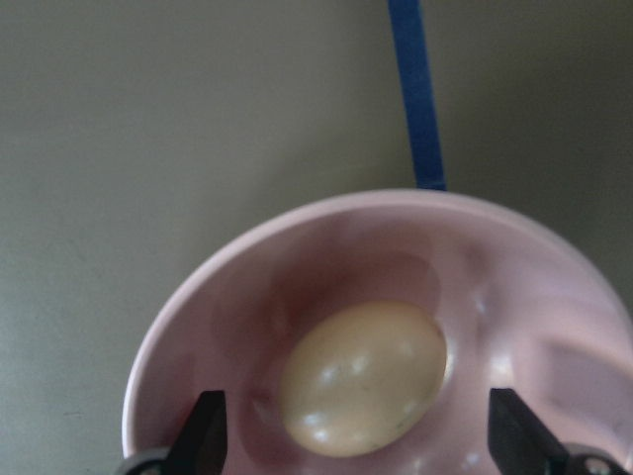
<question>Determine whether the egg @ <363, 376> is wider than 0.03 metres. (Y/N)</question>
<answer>Y.</answer>
